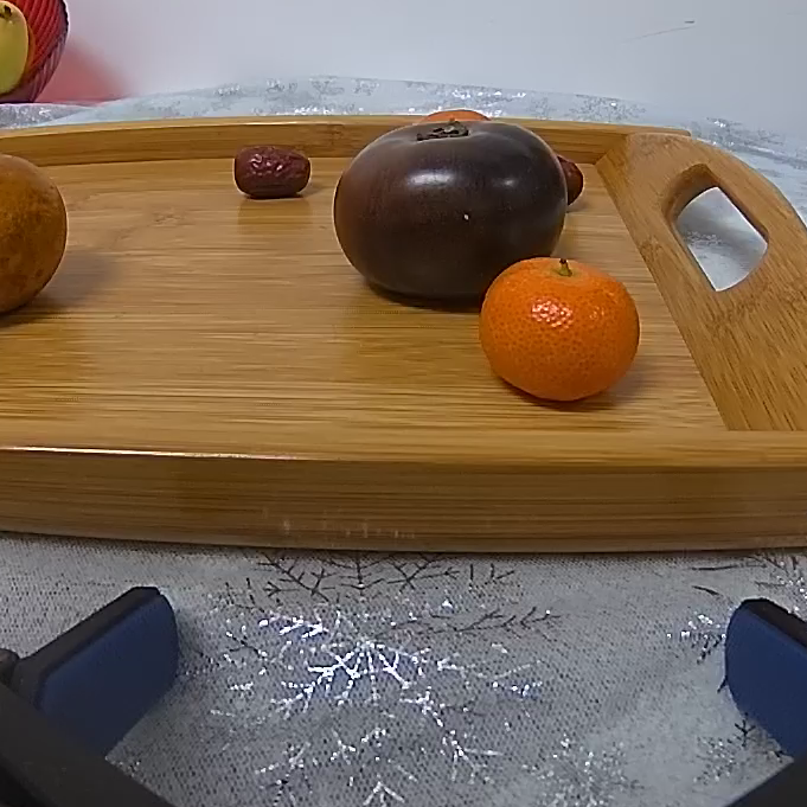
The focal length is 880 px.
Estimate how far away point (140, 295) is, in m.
0.26
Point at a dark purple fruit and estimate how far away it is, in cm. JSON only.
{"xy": [448, 202], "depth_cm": 23.0}
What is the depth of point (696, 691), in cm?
14.9
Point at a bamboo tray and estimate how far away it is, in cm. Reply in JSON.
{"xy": [204, 378], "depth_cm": 21.5}
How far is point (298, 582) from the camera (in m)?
0.17
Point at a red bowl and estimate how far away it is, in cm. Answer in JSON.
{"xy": [46, 36], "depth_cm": 54.6}
